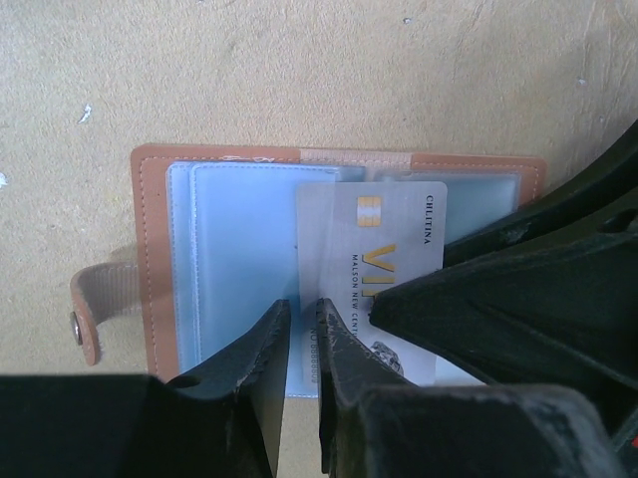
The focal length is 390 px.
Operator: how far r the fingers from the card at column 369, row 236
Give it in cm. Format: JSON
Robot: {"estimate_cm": 3.7}
